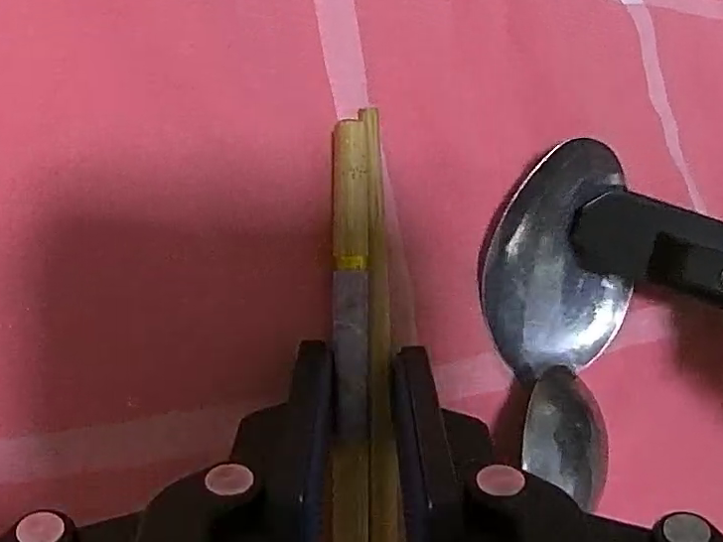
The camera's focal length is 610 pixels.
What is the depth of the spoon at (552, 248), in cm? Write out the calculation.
Real size ≈ 4.9 cm
Edge pixels: (545, 155), (561, 365)
Size in the image = √((561 - 545)² + (365 - 155)²) = 211 px
Distance from the camera = focal length × real size / size in the image = 610 × 4.9 / 211 = 14.2 cm
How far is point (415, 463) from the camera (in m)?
0.085
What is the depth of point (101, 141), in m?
0.109
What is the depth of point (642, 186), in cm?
15.4
